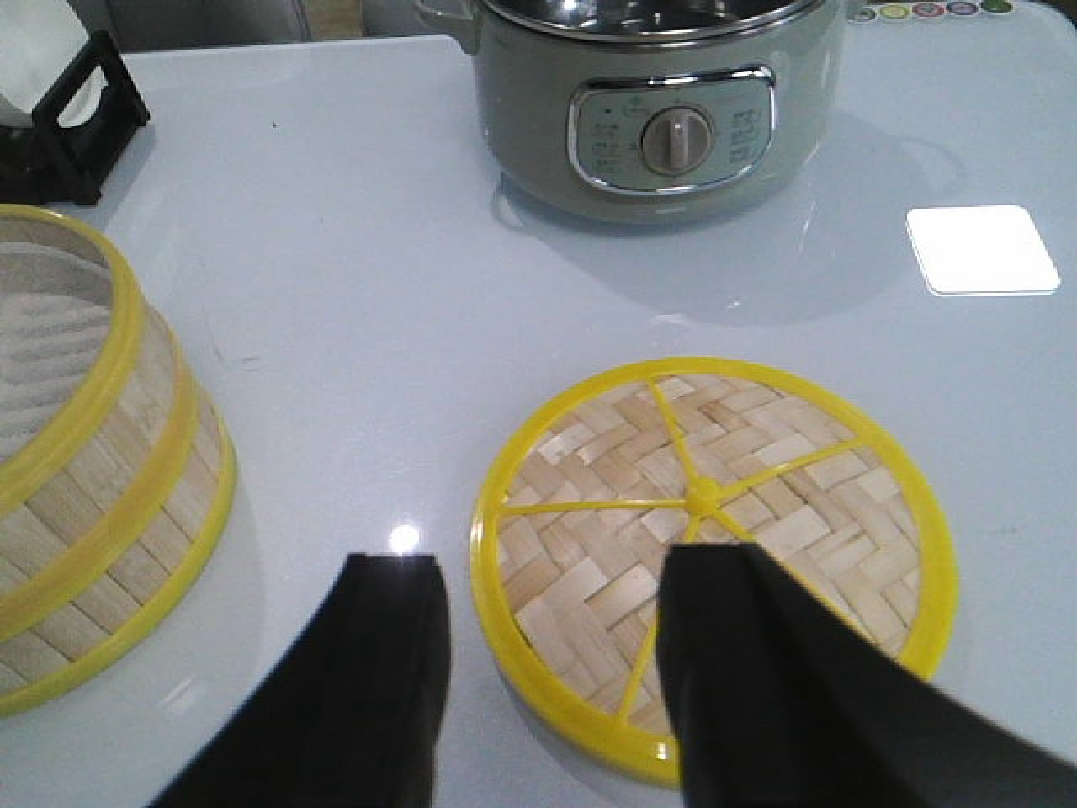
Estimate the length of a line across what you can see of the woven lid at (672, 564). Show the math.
Physical span ≈ 21.8 cm
Edge pixels: (490, 644), (908, 461)
Span in pixels = √((908 - 490)² + (644 - 461)²) = 456 px
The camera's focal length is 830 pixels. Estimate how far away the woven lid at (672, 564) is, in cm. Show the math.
Depth = focal length × physical span / span in pixels = 830 × 21.8 / 456 = 39.7 cm
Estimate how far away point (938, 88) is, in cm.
63.7
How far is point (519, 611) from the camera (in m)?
0.366
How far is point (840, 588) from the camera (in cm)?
35.4
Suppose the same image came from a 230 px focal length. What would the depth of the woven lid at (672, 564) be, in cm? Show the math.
Depth = focal length × physical span / span in pixels = 230 × 21.8 / 456 = 11.0 cm
